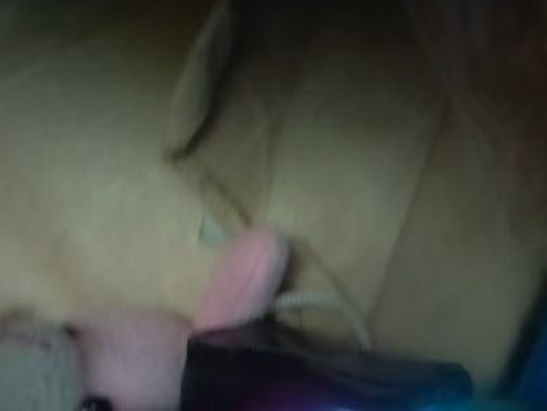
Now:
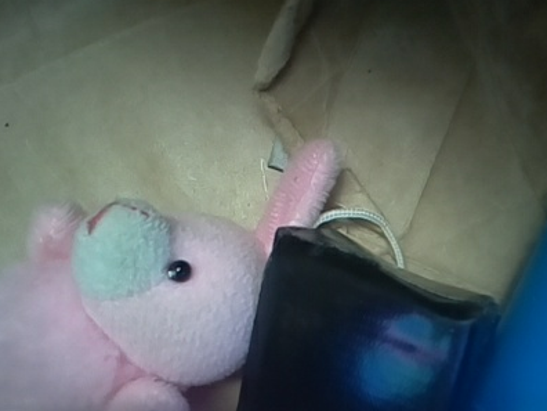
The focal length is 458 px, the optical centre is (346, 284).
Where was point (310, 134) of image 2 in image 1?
[247, 201]
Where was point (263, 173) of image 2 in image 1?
[194, 248]
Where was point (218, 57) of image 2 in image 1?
[127, 105]
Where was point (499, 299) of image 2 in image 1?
[487, 380]
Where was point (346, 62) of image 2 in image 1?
[288, 104]
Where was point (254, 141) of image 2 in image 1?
[180, 209]
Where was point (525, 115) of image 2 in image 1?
[512, 159]
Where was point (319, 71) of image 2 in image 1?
[255, 117]
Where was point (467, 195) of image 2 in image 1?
[445, 260]
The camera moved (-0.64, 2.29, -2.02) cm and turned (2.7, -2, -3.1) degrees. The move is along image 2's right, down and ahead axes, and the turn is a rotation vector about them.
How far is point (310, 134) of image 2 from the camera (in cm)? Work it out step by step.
Same point in image 1: (247, 201)
Lens distortion: small
Without the rotation = (247, 201) rotated by (-2.7, 2, 3.1) degrees = (268, 219)
Disparity in y = 219 - 134 = 85 px
Pixels from centre = 219 - 284 = -65 px
Depth = (focal length * move down - pixels from centre * move ahead) / disparity = (458 * 2.29 - (-65) * (-2.02)) / 85 = (1048.82 - 131.3) / 85 = 917.52 / 85 = 10.8 cm
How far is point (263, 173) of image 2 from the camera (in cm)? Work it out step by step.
Same point in image 1: (194, 248)
Lens distortion: small
Without the rotation = (194, 248) rotated by (-2.7, 2, 3.1) degrees = (214, 262)
Disparity in y = 262 - 173 = 89 px
Pixels from centre = 262 - 284 = -22 px
Depth = (focal length * move down - pixels from centre * move ahead) / disparity = (458 * 2.29 - (-22) * (-2.02)) / 89 = (1048.82 - 44.44) / 89 = 1004.38 / 89 = 11.3 cm
